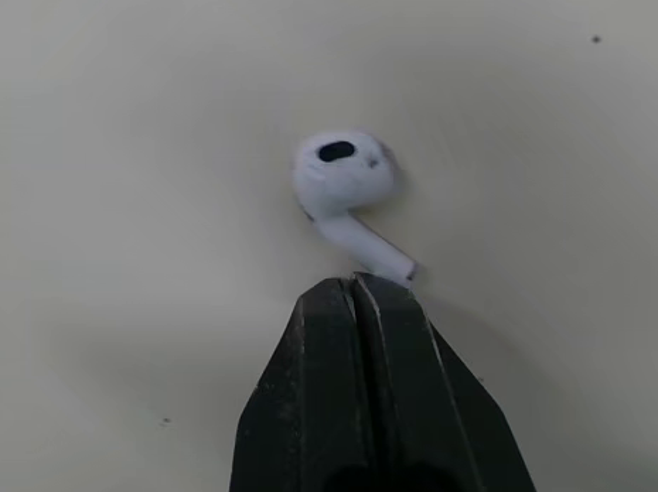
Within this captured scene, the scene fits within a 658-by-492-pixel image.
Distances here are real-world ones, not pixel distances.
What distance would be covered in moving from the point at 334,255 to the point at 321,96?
29mm

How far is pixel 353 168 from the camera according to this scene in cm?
9.8

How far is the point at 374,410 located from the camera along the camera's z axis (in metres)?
0.067

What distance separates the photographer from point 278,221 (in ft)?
0.337

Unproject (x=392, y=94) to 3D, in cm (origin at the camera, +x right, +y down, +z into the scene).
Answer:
(1.1, -2.7, 10.0)

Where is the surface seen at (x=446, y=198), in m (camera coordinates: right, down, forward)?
(0.022, -0.009, 0.102)

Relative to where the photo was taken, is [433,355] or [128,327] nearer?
[433,355]

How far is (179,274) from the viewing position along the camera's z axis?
0.105 m

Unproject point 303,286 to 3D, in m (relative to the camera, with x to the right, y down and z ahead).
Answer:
(-0.005, 0.008, 0.104)

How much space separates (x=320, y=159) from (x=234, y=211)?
19 mm

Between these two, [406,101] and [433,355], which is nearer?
[433,355]

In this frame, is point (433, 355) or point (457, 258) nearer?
point (433, 355)

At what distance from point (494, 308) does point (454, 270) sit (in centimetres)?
1.1

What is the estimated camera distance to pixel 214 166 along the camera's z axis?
10.2 cm

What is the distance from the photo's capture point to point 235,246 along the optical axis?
104mm

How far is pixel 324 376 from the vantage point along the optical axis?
6.6 centimetres

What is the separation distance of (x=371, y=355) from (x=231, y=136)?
0.050 metres

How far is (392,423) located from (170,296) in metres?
0.059

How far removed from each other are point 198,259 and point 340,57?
4.6 cm

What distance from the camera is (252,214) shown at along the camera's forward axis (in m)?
0.103

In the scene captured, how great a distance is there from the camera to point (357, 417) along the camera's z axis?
62 mm
